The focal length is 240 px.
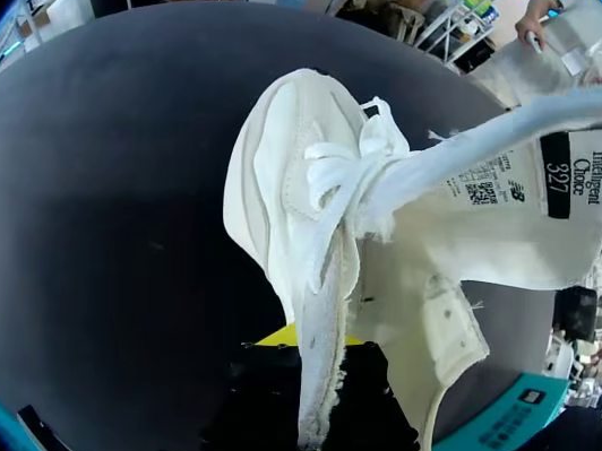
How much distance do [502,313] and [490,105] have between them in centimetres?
43.3

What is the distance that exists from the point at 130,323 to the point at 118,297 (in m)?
0.023

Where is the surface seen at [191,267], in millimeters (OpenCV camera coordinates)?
(-84, 32, 168)

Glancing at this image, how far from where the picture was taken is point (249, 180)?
0.416 ft

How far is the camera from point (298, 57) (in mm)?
228

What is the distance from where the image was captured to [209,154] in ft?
0.608

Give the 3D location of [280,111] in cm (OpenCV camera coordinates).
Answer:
(-1.2, -6.3, 12.1)

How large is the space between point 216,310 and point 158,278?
52 mm

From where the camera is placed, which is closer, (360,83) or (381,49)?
(360,83)

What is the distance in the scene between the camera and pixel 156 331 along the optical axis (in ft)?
0.494

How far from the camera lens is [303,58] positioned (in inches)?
9.03

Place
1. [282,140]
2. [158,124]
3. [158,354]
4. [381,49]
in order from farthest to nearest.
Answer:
[381,49]
[158,124]
[158,354]
[282,140]

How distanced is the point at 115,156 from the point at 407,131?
0.311 meters

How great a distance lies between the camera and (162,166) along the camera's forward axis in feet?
0.566

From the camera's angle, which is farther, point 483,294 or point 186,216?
point 483,294

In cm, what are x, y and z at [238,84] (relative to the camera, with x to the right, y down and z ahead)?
(-6.4, -14.0, 20.2)

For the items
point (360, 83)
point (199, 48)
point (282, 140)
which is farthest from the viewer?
point (360, 83)

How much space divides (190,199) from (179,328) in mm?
102

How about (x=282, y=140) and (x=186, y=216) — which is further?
(x=186, y=216)

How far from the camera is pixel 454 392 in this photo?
0.215 metres

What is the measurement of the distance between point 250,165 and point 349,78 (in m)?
0.199

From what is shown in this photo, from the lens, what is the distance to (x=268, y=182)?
0.116 metres

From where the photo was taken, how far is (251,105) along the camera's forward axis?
202 mm
